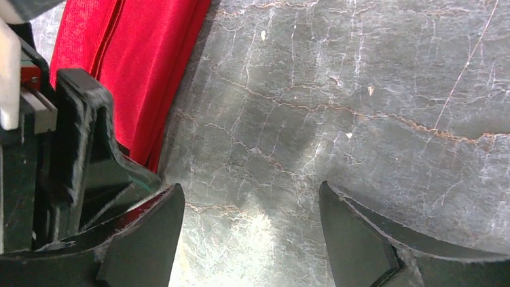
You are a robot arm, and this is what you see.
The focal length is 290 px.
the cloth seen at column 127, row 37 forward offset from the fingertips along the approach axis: 141 mm.
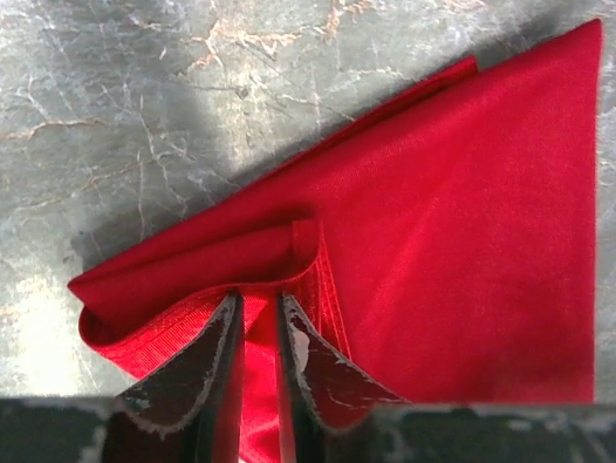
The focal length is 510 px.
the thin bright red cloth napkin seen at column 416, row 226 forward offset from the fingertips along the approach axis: 34 mm.
